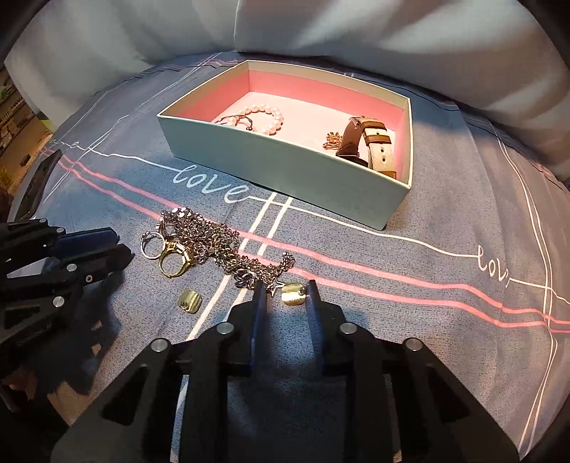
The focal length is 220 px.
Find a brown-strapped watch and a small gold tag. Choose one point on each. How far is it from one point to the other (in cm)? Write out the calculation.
Brown-strapped watch: pixel (381, 155), depth: about 12.0 cm
Small gold tag: pixel (294, 295), depth: about 12.1 cm
Offset across the image: about 9.9 cm
Depth offset = 12.1 - 12.0 = 0.1 cm
Total distance = sqrt(offset across the image^2 + depth offset^2) = sqrt(9.9^2 + 0.1^2) = 9.9 cm
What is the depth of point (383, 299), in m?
0.117
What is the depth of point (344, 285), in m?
0.125
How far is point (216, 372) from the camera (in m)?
0.054
